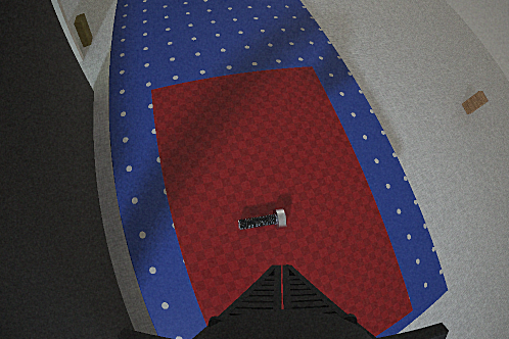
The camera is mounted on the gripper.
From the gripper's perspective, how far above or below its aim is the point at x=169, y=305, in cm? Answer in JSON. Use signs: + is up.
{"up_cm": -15.0}

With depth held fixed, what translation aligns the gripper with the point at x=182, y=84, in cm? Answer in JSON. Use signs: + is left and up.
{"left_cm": 17.8, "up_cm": 17.8}

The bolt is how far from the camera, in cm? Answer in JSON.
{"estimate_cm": 34.1}

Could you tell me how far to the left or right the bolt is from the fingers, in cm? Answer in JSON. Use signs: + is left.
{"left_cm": 2.1}

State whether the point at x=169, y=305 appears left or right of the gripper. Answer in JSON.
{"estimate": "left"}

